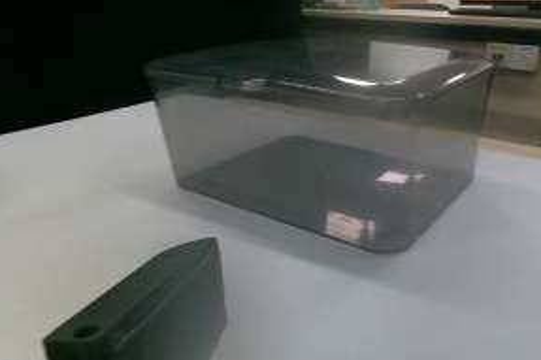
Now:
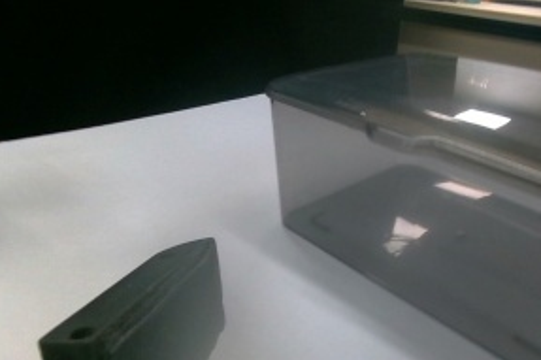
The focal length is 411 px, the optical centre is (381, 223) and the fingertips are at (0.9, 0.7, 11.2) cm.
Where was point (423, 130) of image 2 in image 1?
[259, 76]
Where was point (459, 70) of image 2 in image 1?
[312, 44]
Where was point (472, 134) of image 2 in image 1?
[299, 76]
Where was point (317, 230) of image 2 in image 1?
[209, 186]
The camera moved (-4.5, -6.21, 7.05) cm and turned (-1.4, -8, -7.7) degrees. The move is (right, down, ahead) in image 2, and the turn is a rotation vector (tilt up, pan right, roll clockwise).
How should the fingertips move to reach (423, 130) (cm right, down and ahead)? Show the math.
In image 1: (259, 76)
Lens distortion: small
Without the rotation = (259, 76) rotated by (1.4, 8, 7.7) degrees = (339, 58)
Parallax in x = 339 - 423 = -84 px
Pixels from centre = 339 - 381 = -42 px
Depth = (focal length · move right - pixels from centre · move ahead) / parallax = (411 · (-4.5) - (-42) · 7.05) / (-84) = (-1849.5 - (-296.1)) / (-84) = -1553.4 / (-84) = 18.5 cm
Right of the camera = (x - centre x) · depth / focal length = (423 - 381) · 18.5 / 411 = 1.9 cm
Down from the camera = (y - centre y) · depth / focal length = (130 - 223) · 18.5 / 411 = -4.2 cm
From the fingertips = (right, down, depth) - fingertips = (1.9, -4.2, 18.5) - (0.9, 0.7, 11.2) = (1.0, -4.9, 7.3) cm
Between the fingers? no
